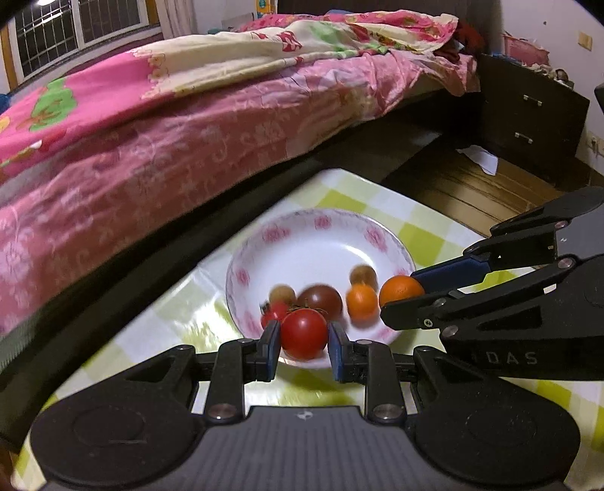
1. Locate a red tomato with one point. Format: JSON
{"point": [304, 333]}
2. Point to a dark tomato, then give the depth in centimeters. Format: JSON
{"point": [320, 298], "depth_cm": 23}
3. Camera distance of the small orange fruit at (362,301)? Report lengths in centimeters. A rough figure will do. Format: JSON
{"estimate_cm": 24}
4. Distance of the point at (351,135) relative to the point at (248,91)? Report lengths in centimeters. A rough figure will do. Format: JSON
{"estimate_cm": 20}
